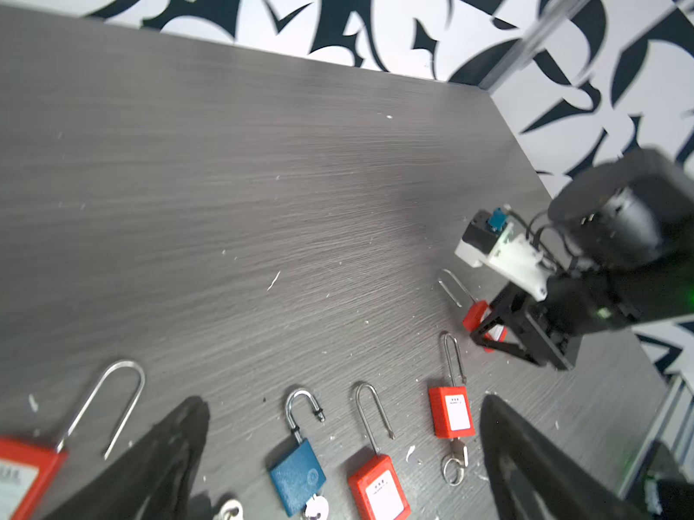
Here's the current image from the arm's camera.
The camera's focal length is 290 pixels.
Q: Suppose the silver key at (318, 501) is pushed on its right side, camera view. Does it slide toward the small red padlock at (448, 398)?
(1) yes (2) no
A: 2
Q: If someone viewed this photo upside down, would the silver key at (318, 501) look lower than the small red padlock at (448, 398) to them?
(1) yes (2) no
A: 2
Q: If some code reports x(the silver key at (318, 501)) > x(the small red padlock at (448, 398)) for this photo, which way across the image, left or right, does its x-axis run?
(1) left (2) right
A: 1
